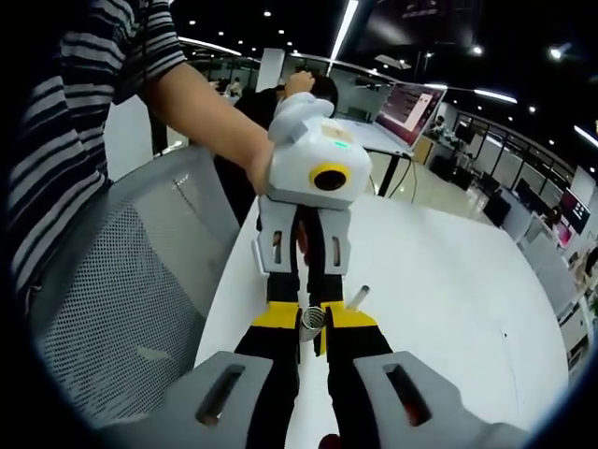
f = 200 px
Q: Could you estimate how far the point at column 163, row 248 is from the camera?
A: Approximately 7.9 in.
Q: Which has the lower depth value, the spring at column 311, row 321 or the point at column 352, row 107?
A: The spring at column 311, row 321.
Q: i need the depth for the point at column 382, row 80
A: Approximately 169.4 in.
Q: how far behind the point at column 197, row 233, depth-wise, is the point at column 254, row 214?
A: Approximately 5.6 in.
